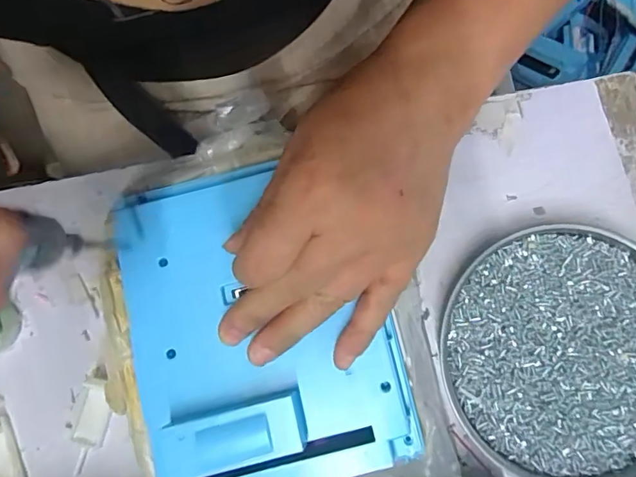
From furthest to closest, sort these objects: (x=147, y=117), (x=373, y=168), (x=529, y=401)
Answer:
(x=147, y=117), (x=529, y=401), (x=373, y=168)

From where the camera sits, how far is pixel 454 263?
0.942 ft

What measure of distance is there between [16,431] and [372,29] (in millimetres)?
361

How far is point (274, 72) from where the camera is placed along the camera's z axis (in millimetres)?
361

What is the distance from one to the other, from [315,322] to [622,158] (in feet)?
0.716

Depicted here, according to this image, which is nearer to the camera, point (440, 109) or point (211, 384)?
point (440, 109)

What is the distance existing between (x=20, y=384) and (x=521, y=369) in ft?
0.972

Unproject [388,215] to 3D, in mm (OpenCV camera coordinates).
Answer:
(29, -9, 192)

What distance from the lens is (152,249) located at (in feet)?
0.822

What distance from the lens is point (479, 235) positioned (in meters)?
0.289

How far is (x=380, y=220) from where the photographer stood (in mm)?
192

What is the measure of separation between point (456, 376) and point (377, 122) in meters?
0.157

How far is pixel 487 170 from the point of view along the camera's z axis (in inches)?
11.57

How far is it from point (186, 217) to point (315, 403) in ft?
0.367

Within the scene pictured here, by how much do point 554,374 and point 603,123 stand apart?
0.512ft

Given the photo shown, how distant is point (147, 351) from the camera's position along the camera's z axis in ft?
0.812

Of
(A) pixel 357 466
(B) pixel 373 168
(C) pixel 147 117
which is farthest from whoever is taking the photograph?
(C) pixel 147 117

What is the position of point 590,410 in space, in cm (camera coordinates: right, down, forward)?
(15.0, 9.4, 26.2)

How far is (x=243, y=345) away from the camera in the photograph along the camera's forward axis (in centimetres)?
24.1

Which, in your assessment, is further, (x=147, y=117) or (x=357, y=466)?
(x=147, y=117)

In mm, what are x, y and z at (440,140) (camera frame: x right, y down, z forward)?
(55, -44, 208)

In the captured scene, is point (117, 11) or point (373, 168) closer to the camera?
point (373, 168)

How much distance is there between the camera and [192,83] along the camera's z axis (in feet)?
1.163
